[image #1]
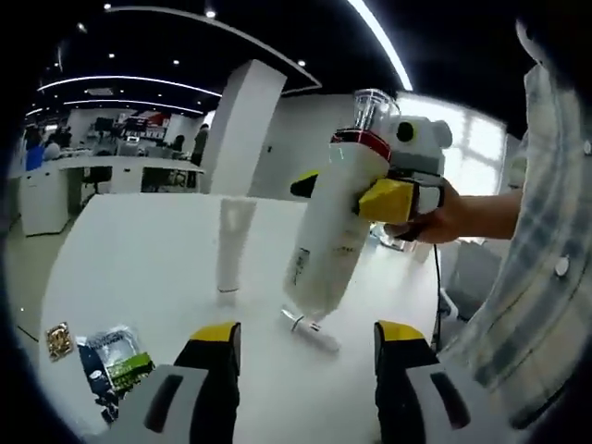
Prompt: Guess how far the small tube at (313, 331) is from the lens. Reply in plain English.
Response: 281 mm or so.

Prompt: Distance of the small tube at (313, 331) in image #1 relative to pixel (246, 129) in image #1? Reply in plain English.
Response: It's about 2824 mm.

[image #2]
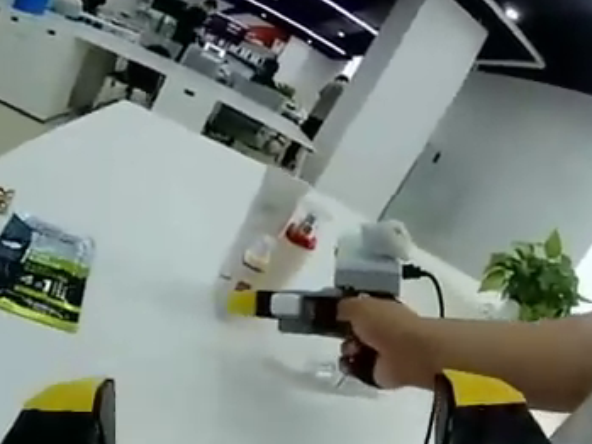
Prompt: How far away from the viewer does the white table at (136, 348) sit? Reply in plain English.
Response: It's roughly 304 mm from the lens.

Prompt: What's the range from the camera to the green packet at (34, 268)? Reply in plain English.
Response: Approximately 294 mm.

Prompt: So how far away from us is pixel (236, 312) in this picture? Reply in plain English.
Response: Roughly 354 mm from the viewpoint.

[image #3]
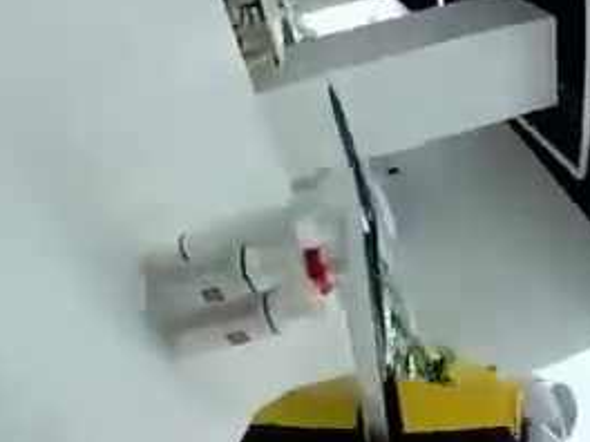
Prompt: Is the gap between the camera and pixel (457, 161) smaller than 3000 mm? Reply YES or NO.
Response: NO

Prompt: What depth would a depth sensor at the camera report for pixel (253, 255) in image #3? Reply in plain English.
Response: Its depth is about 332 mm.

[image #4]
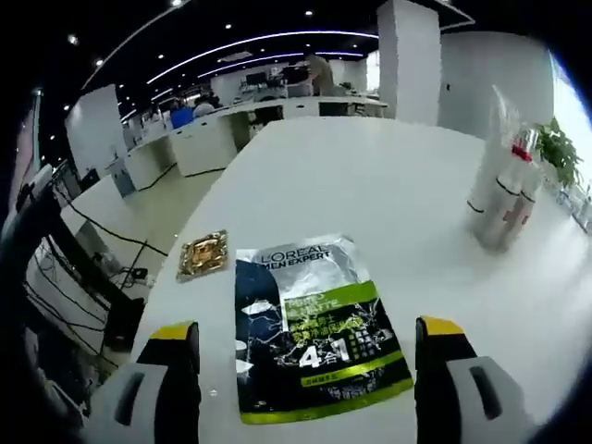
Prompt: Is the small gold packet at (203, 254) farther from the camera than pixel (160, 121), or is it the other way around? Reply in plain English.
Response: Pixel (160, 121), by depth.

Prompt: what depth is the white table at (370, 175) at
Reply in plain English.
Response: I'd estimate 299 mm.

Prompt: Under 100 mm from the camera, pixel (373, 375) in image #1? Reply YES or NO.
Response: NO

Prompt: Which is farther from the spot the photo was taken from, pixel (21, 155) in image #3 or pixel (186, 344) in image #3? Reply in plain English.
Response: Pixel (186, 344) in image #3 is more distant.

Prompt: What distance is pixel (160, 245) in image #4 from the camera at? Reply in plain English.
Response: I'd estimate 1328 mm.

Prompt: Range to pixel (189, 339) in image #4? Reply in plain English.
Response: About 73 mm from the camera.

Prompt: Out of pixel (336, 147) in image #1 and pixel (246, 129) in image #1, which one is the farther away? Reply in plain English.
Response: Probably pixel (246, 129) in image #1.

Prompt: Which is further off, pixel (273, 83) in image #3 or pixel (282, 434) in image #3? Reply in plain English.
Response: Pixel (273, 83) in image #3 is more distant.

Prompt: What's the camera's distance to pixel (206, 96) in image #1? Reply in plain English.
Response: 3632 mm from the camera.

